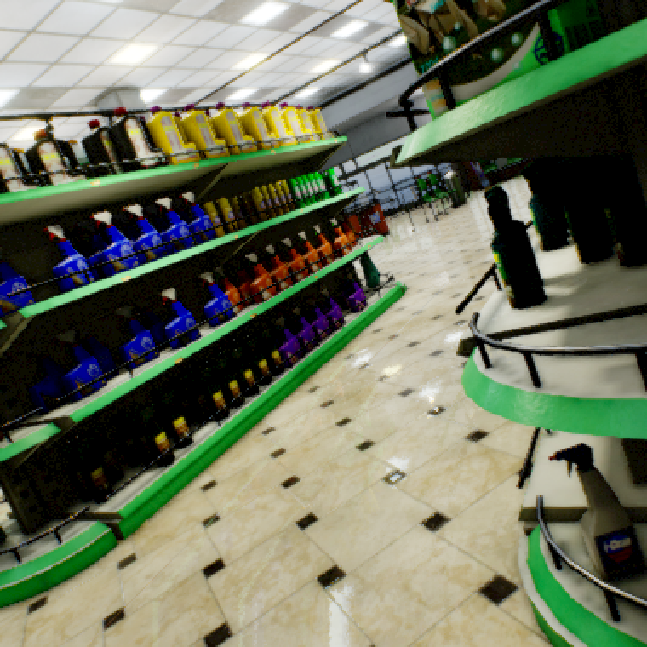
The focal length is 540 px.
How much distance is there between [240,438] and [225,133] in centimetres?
247

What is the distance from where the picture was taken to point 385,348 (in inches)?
181

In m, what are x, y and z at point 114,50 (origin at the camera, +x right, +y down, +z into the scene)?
(-3.51, -4.61, 8.91)

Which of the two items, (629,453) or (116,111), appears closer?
(629,453)

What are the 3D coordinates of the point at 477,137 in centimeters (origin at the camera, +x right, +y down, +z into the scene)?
(37, -45, 128)

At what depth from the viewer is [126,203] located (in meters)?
4.15

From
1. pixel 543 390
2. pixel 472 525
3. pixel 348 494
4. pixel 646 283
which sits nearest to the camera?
pixel 543 390

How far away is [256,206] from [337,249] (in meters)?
1.11

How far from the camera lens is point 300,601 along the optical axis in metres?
1.99

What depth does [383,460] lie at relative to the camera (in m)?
2.75

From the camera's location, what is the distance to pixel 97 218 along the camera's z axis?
3348 mm

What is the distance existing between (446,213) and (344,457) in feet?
39.9

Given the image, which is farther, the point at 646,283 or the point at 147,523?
the point at 147,523

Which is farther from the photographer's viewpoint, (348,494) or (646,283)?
(348,494)

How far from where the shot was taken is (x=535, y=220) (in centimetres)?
230

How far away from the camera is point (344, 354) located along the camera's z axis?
488 cm

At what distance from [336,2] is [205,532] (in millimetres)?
10867

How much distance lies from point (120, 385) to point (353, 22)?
11822mm

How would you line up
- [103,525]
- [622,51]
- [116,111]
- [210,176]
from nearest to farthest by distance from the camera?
[622,51] < [103,525] < [116,111] < [210,176]

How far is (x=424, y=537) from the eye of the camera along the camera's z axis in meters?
2.07

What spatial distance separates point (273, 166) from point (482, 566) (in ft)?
15.4

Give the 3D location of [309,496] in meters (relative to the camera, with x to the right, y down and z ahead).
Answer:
(-0.07, 0.83, 2.69)

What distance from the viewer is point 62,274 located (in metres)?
3.11
